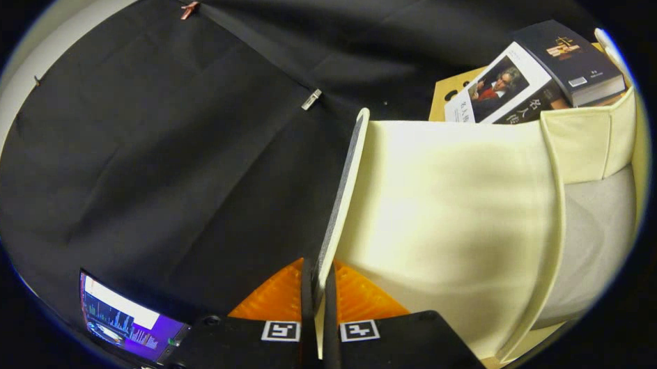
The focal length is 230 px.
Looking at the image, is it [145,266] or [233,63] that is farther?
[233,63]

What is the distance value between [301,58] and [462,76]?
53.9 centimetres

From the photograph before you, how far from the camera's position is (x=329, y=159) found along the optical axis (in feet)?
2.480

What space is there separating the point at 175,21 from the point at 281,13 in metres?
0.439

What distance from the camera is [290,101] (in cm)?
70.6

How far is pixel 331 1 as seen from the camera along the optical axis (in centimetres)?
45.3

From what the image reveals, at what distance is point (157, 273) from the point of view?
456 mm

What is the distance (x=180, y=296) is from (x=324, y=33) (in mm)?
1016

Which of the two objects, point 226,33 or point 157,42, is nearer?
point 157,42

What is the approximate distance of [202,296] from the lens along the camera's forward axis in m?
0.512

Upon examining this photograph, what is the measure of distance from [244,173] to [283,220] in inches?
7.69

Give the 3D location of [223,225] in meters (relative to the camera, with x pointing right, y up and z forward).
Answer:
(-0.287, -0.134, 0.575)

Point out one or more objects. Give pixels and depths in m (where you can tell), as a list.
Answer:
- black cloth wall (147,138): 0.475 m
- cream storage box (585,145)
- small lit screen (122,323)

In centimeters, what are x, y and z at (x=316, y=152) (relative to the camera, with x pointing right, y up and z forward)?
(-3.8, 11.7, 73.4)

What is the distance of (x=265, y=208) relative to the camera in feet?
2.102

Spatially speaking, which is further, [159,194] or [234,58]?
[234,58]

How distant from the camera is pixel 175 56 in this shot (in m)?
0.509

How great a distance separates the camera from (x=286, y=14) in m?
0.529
